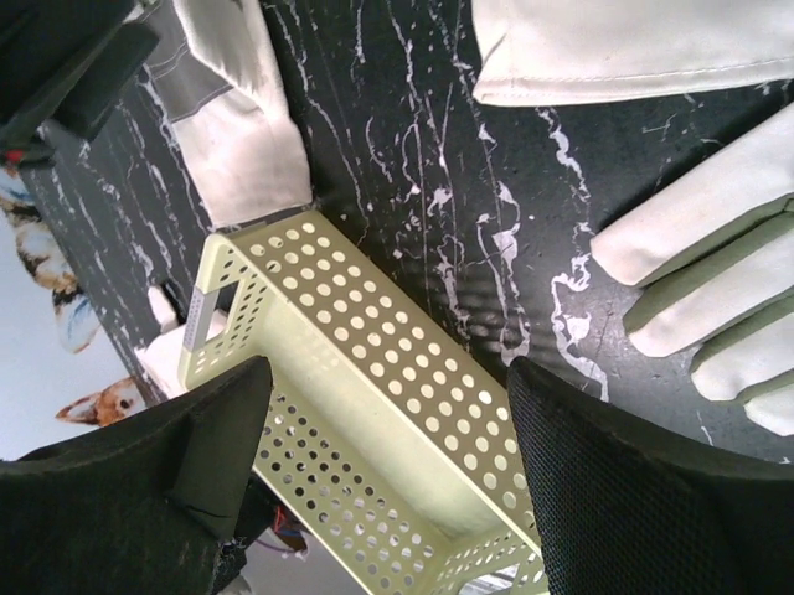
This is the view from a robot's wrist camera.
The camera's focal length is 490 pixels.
The side of the gripper that the glove seen at x=710, y=242 is on is the right.
The range from the camera to the basket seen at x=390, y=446 is 429 mm.
The remaining forward travel before the fingers are even with the glove seen at x=710, y=242 is 75 mm.
